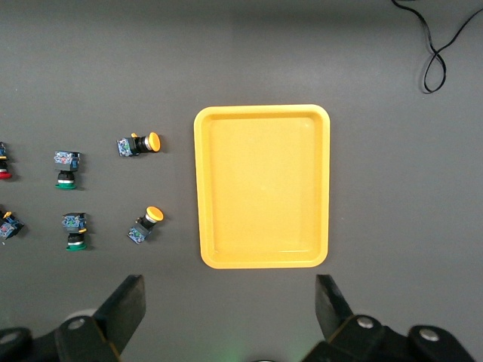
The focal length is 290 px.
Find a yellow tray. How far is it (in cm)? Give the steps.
Pixel: (262, 154)
Opposite edges: (261, 105), (264, 267)
Size in the image = √((264 − 261)² + (267 − 105)²) = 162 px
Actual size ≈ 33.0 cm
Distance = focal length × actual size ÷ size in the image = 290 × 33.0 ÷ 162 = 59.1 cm
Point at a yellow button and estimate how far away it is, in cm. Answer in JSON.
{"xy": [155, 142], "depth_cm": 58.4}
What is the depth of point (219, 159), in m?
0.608
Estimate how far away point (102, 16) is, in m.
0.573
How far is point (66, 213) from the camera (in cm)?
63.8
